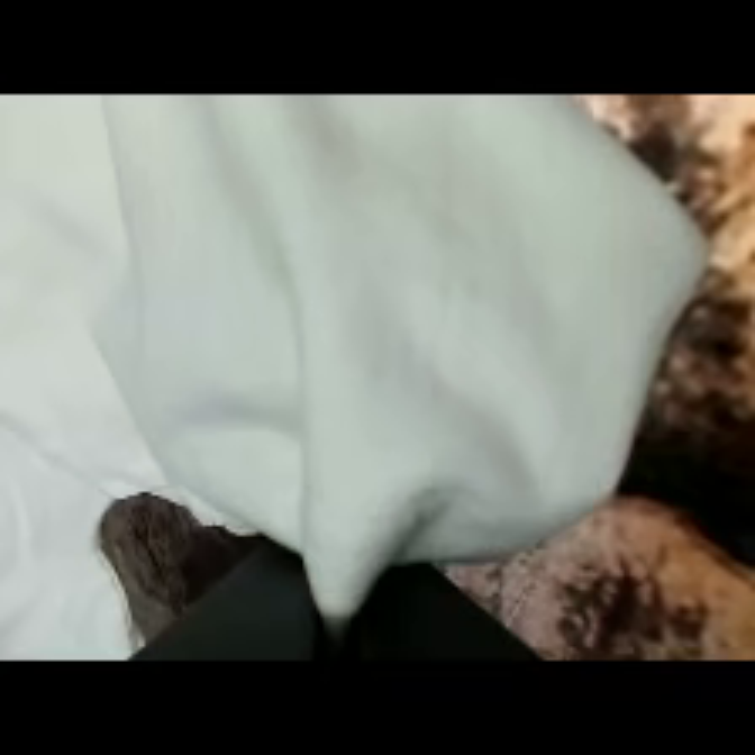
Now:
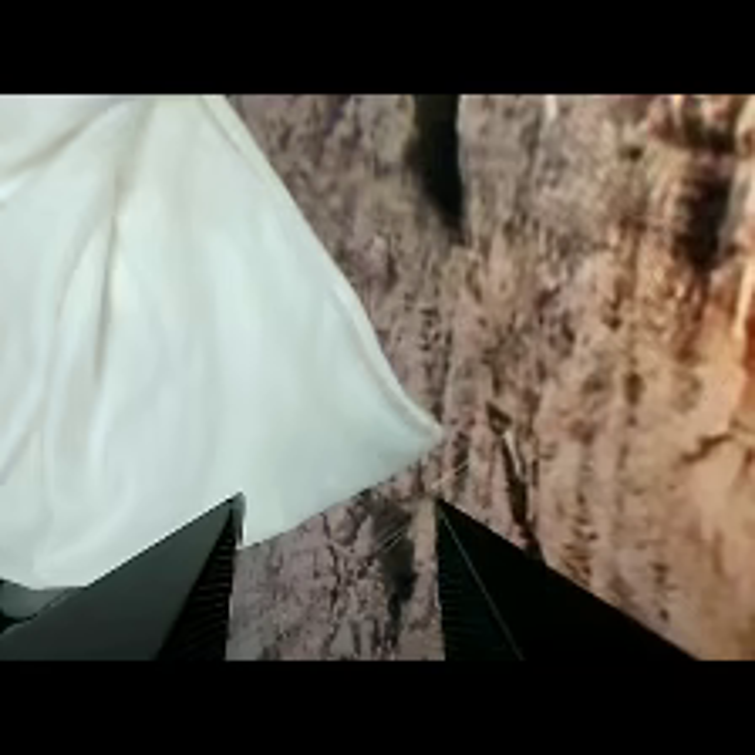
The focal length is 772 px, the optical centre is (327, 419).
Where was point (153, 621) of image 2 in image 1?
on the gripper
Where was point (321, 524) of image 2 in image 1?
moved
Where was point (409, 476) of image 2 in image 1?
moved
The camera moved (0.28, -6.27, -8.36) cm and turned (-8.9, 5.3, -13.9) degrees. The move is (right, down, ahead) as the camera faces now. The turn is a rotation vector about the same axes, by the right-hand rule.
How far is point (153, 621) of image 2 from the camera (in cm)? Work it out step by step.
Same point in image 1: it moves with the camera, so can't triangulate
Estimated depth ~ 13.3 cm
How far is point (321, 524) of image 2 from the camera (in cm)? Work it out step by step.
Same point in image 1: it moved, so can't triangulate
Estimated depth ~ 25.0 cm
